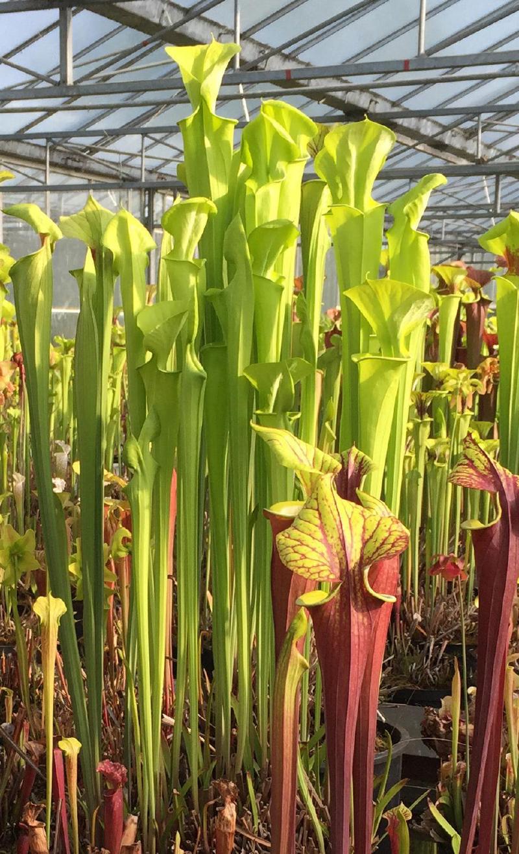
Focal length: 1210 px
| depth to the black plastic pot near x=395, y=757 | 5.7 feet |
